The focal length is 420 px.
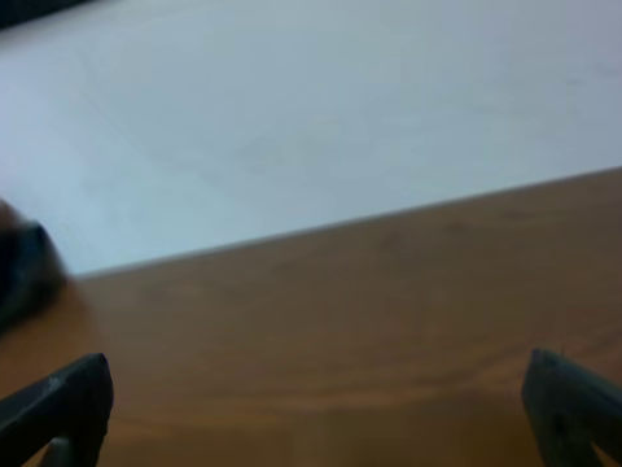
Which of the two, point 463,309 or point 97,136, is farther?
point 97,136

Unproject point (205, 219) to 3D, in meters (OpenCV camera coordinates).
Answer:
(-0.161, -0.021, 0.641)

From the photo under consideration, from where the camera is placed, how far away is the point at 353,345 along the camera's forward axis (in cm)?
38.6

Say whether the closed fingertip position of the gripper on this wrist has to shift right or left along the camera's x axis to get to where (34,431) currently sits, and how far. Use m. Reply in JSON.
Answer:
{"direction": "left", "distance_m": 0.049}

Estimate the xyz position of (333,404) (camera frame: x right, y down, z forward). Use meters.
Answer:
(0.018, 0.135, 0.332)

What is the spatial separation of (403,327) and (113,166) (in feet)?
1.57

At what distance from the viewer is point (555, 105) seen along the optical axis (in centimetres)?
52.0

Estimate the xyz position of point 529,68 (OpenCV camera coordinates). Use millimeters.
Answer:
(265, -201, 505)

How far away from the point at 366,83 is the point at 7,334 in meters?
0.60

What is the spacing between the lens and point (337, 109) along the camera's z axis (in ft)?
1.80

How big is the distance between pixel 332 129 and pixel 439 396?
0.37 meters

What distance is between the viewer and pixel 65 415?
82mm

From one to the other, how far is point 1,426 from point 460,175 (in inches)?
22.58

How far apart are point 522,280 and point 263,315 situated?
269 mm

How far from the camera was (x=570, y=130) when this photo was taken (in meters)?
0.53

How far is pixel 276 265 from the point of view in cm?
56.2

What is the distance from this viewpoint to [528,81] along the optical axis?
0.51 m

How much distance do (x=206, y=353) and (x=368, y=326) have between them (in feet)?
0.56

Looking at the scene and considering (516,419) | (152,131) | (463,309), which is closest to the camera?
(516,419)

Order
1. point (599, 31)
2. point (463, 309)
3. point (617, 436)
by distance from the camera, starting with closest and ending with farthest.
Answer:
point (617, 436)
point (463, 309)
point (599, 31)

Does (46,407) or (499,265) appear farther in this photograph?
(499,265)

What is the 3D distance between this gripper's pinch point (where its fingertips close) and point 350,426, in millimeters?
243

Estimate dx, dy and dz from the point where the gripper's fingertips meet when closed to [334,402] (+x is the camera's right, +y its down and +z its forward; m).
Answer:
(0.019, 0.100, 0.238)

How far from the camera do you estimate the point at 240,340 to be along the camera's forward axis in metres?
0.44

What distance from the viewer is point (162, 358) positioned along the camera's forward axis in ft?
1.46

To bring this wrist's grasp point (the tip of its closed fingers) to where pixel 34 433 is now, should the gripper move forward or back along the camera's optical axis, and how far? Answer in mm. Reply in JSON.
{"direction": "back", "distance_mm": 21}

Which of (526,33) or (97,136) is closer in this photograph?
(526,33)
